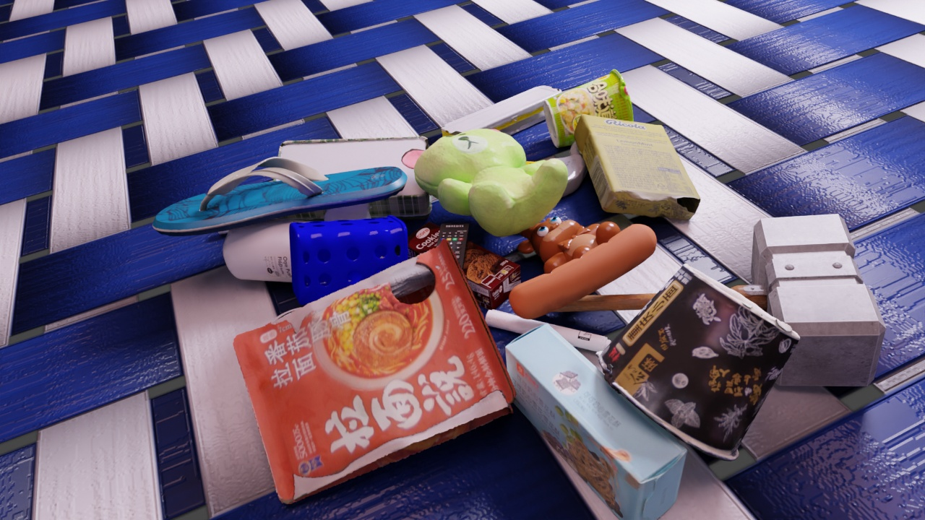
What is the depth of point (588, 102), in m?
0.904
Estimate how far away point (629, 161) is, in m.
0.831
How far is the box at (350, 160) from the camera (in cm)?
87.8
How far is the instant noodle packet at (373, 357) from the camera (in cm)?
60.2
